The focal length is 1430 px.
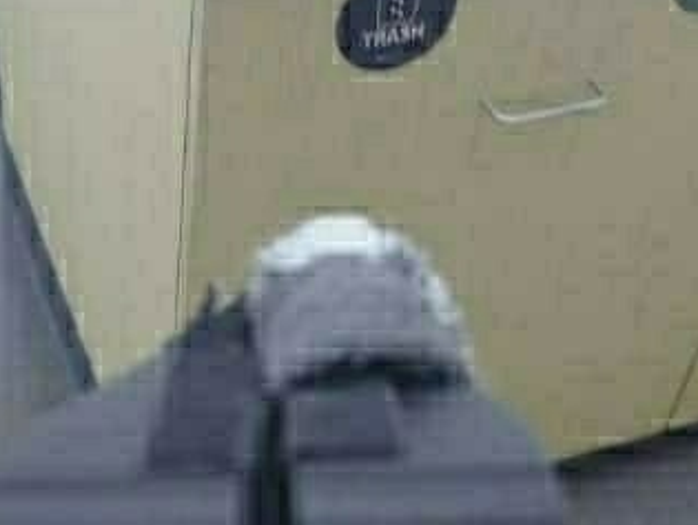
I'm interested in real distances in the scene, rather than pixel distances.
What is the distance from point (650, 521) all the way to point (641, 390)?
0.160 metres

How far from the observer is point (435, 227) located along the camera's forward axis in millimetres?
1181

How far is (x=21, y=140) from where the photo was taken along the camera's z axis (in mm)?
1702

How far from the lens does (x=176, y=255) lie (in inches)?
44.08

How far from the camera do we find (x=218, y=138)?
1.016 m

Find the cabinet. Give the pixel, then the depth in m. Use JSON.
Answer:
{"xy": [543, 191], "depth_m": 1.210}

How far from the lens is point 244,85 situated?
0.986 metres

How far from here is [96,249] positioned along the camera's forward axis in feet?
4.568

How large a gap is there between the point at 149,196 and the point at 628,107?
1.304 feet

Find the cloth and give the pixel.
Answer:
(342, 306)

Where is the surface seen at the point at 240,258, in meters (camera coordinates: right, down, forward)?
(-0.084, -0.003, 1.110)

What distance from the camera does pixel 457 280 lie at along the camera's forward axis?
1.248 metres

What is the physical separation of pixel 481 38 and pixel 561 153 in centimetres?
17.2

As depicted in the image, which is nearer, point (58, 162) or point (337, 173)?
point (337, 173)

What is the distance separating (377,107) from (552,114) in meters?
0.145

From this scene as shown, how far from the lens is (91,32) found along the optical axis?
1.232 metres

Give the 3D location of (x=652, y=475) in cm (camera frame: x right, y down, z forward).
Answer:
(34.3, 24.1, 163.0)

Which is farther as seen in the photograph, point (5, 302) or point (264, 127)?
point (5, 302)
